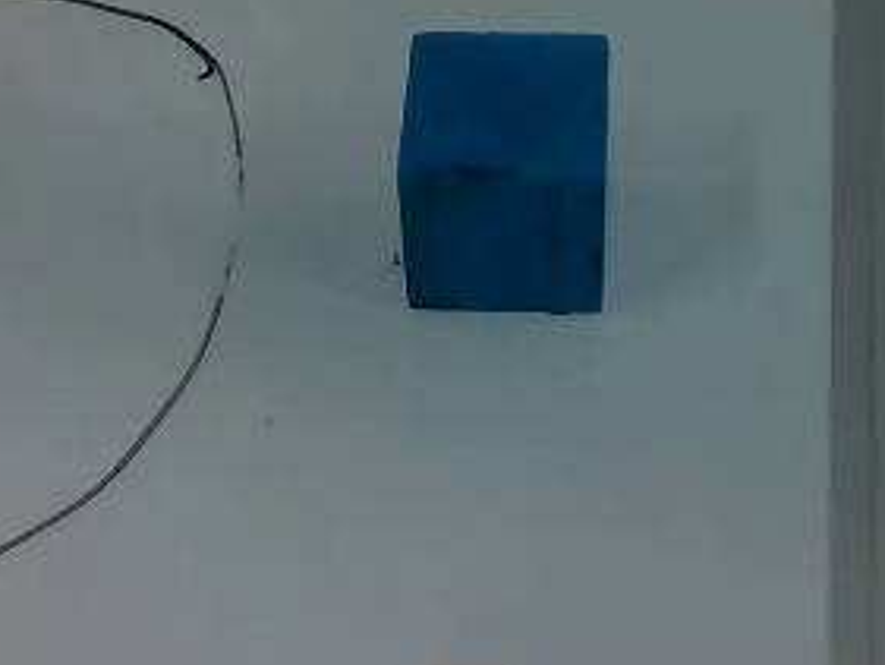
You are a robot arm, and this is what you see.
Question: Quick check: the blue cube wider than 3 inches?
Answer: No

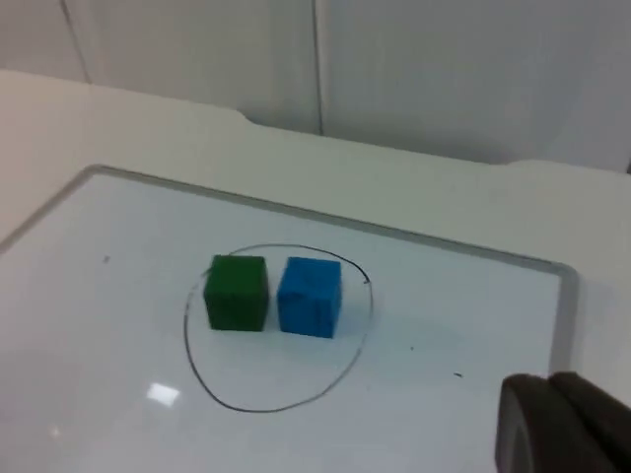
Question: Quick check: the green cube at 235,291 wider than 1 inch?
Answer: Yes

